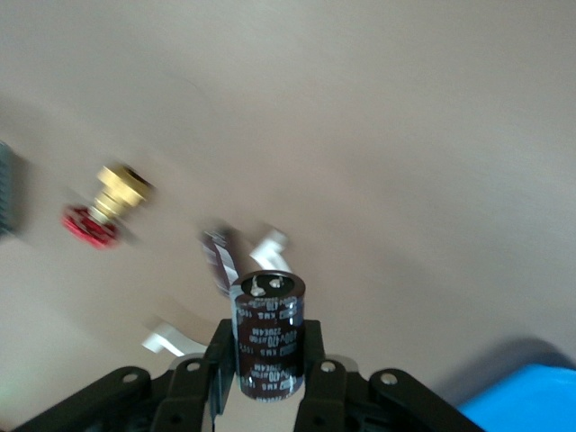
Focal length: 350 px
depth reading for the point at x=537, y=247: 0.296 m
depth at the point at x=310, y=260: 0.334 m
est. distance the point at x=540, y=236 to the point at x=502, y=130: 0.098 m
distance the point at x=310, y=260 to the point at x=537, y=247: 0.197 m
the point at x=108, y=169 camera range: 0.310 m
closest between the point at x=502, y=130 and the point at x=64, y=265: The point at x=502, y=130
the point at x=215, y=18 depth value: 0.273 m
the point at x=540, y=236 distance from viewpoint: 0.292 m
